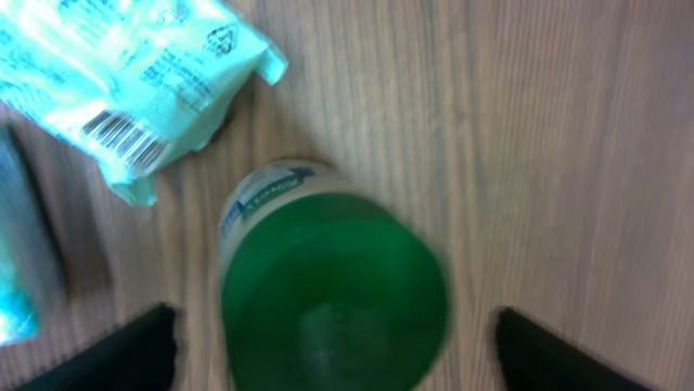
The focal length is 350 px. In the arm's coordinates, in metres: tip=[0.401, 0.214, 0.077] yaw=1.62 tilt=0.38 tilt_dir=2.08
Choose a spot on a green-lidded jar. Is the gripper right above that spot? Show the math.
Green-lidded jar: pixel (336, 299)
Spot straight below the gripper: (343, 323)
Gap right in the picture: about -0.004 m
Gap up in the picture: about 0.010 m
Picture right, in the arm's axes = (cos(yaw), sin(yaw)) = (cos(1.62), sin(1.62)) = (-0.049, 0.999)
Picture up, in the arm's axes = (-sin(yaw), cos(yaw)) = (-0.999, -0.049)
Move = gap right * picture right + gap up * picture up = -0.004 * (-0.049, 0.999) + 0.010 * (-0.999, -0.049) = (-0.010, -0.004) m
Goal = tip + move = (0.401, 0.214) + (-0.010, -0.004) = (0.391, 0.210) m
Distance to move = sqrt((-0.010)^2 + (-0.004)^2) = 0.011 m
Lined up (within 0.02 m)? 0.011 < 0.02, so yes
